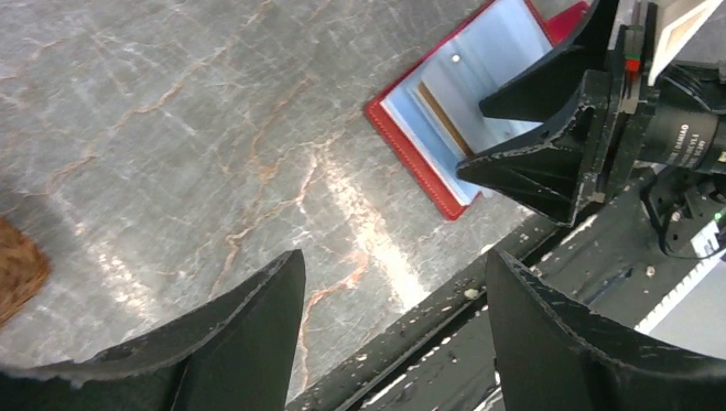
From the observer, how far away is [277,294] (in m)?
0.115

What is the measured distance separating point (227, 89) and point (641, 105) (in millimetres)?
228

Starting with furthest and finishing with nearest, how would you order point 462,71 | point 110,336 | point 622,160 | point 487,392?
point 487,392 → point 462,71 → point 110,336 → point 622,160

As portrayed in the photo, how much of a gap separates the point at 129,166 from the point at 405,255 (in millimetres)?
182

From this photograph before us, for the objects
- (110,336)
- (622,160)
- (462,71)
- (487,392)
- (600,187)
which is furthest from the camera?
(487,392)

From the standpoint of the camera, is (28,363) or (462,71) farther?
(462,71)

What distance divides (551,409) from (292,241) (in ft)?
0.796

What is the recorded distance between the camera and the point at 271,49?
303 mm

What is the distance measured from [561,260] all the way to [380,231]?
161 millimetres

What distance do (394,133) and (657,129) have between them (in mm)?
160

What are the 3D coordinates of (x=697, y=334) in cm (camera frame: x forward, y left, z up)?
(43.5, -32.4, -12.5)

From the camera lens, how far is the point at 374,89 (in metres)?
0.325

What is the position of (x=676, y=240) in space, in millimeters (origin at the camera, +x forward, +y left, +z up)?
(410, -285, -32)

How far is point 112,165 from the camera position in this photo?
27.9 cm

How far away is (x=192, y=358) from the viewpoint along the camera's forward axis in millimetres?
74

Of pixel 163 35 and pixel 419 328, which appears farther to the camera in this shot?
pixel 419 328

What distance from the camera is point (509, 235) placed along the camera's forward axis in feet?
1.202

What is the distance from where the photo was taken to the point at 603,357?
66mm

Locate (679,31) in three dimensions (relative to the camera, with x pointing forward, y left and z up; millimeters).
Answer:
(193, -136, 75)

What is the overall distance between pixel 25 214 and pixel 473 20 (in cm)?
30.6

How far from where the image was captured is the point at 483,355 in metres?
0.360

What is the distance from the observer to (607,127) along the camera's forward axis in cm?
20.9

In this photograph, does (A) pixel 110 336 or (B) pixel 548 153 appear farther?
(A) pixel 110 336
